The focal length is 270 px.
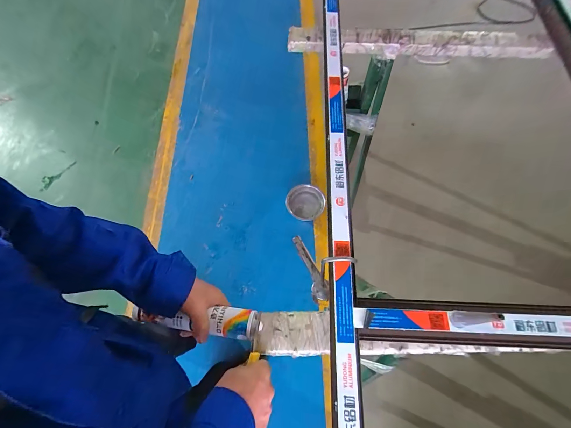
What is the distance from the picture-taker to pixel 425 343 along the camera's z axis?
1.478ft

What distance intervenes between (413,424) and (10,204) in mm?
1424

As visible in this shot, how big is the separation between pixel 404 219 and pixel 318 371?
889 mm

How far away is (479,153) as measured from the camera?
1715 mm

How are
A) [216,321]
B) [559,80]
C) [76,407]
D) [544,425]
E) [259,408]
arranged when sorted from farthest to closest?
[559,80]
[544,425]
[216,321]
[259,408]
[76,407]

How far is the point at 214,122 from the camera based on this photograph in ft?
5.651

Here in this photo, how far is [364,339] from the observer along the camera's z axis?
45.1 centimetres

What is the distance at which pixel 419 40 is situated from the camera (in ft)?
2.469

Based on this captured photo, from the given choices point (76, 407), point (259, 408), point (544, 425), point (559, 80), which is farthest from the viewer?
point (559, 80)

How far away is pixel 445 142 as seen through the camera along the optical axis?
1737 millimetres

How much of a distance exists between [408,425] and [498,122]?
171.2 cm

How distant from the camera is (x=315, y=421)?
1.060 metres

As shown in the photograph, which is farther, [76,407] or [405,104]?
[405,104]

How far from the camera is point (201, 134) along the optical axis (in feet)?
5.644

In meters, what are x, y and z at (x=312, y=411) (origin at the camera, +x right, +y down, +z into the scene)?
(0.111, 0.800, 1.079)

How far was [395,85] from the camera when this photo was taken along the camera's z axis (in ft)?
4.768

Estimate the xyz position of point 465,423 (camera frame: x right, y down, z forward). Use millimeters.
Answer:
(702, 816, 1040)

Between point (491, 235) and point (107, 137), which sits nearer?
point (491, 235)

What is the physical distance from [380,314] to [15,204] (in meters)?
0.500

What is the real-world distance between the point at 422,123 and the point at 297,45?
1.231 metres

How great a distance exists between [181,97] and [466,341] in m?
1.909

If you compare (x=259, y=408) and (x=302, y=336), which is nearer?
(x=259, y=408)

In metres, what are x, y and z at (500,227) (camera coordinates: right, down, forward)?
(1.181, 0.074, 1.468)
